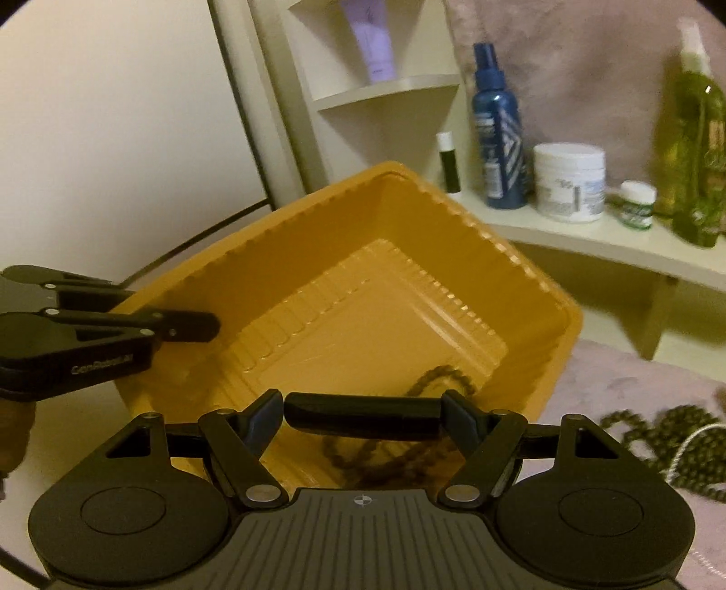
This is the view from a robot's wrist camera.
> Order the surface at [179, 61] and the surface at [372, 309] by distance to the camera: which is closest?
The surface at [372, 309]
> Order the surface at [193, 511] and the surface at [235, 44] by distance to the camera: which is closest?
The surface at [193, 511]
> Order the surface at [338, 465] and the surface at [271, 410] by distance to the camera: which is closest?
The surface at [271, 410]
